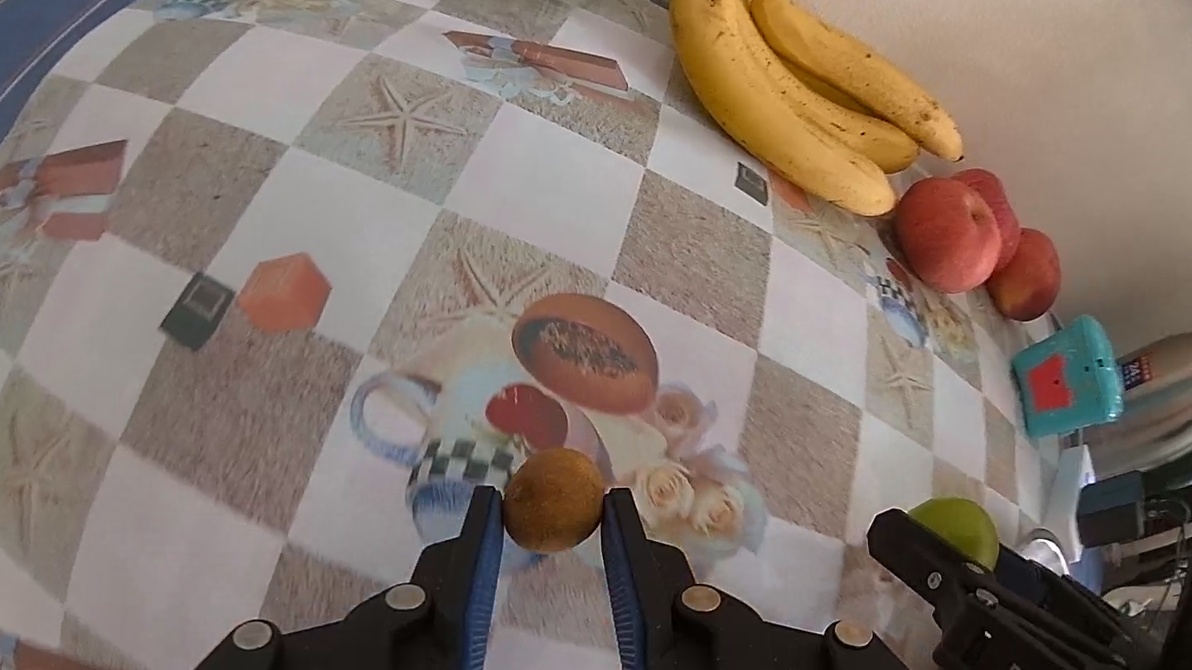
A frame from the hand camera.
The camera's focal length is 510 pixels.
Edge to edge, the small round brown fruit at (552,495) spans 0.02 meters.
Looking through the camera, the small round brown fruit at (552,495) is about 0.11 meters away.
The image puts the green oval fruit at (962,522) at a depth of 0.13 meters.
